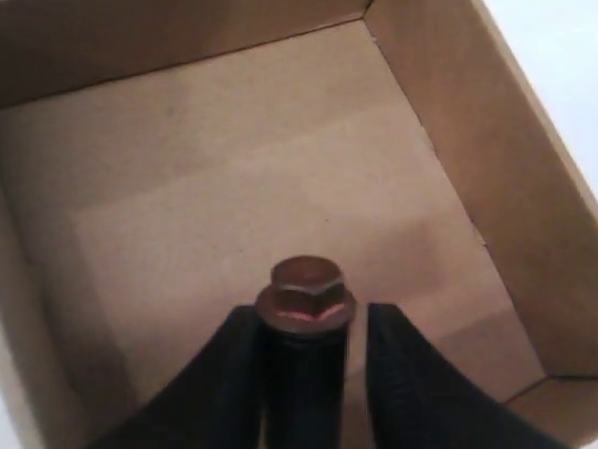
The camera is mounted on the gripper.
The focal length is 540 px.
- the black sleeve at column 303, row 388 depth estimate: 4.1 inches
- the spot at column 164, row 189 depth from viewpoint: 7.4 inches
- range to the spot at column 43, row 139: 7.1 inches
- the spot at column 363, row 324 distance from viewpoint: 7.6 inches
- the spot at column 234, row 237 depth from viewpoint: 7.5 inches
- farther from camera (the spot at column 268, row 376 vs the spot at column 312, row 60): The spot at column 312, row 60
- measured depth of the spot at column 242, row 281: 7.4 inches
